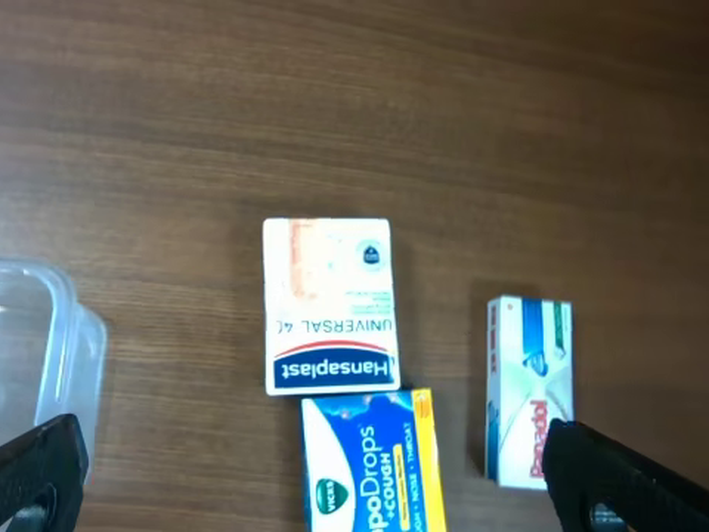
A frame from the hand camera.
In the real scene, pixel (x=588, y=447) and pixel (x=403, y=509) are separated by 22.5 cm, point to point.
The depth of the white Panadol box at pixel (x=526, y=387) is 31.7 cm.
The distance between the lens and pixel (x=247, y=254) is 32.6 cm.
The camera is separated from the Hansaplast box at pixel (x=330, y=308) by 29.1 cm.
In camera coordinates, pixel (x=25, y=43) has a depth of 33.0 cm.
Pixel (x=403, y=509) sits 28.0 cm from the camera.
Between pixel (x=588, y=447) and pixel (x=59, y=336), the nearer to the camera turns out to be pixel (x=588, y=447).
